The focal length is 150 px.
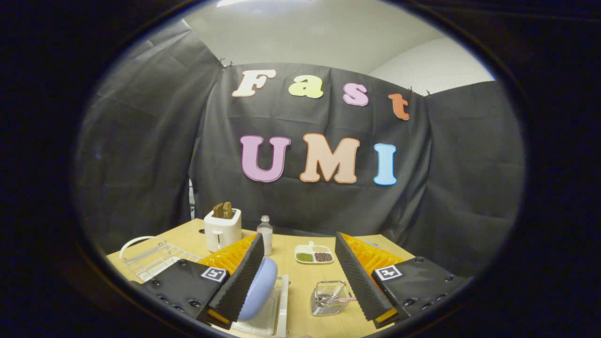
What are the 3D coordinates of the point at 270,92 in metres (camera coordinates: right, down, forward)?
(-0.232, -0.663, 0.917)

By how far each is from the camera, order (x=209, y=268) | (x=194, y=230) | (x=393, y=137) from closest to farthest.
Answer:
(x=209, y=268), (x=194, y=230), (x=393, y=137)

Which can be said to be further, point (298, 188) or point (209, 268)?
point (298, 188)

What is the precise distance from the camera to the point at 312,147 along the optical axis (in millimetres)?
914

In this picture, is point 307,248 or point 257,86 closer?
point 307,248

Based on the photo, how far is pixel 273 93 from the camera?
3.014 feet

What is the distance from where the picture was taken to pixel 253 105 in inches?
35.23

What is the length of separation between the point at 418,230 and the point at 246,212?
1232mm

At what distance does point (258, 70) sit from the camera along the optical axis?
2.987 feet

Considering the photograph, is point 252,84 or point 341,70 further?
point 341,70

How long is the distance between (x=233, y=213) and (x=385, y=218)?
897 millimetres

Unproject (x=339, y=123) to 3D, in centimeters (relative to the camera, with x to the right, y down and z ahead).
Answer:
(23.7, -39.3, 94.5)

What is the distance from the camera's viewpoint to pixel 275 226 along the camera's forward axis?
0.884 meters

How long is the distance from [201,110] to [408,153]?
1.534 metres

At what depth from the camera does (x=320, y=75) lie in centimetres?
96.9

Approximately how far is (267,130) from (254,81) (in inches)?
19.75

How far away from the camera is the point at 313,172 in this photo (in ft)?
2.963

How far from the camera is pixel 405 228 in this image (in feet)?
2.822

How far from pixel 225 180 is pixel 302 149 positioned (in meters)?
0.522

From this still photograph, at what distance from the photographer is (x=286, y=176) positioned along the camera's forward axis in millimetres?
897

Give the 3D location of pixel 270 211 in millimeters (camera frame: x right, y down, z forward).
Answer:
(-199, 247, 888)

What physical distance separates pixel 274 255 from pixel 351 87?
135.1 centimetres

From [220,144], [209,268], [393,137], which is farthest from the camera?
[393,137]
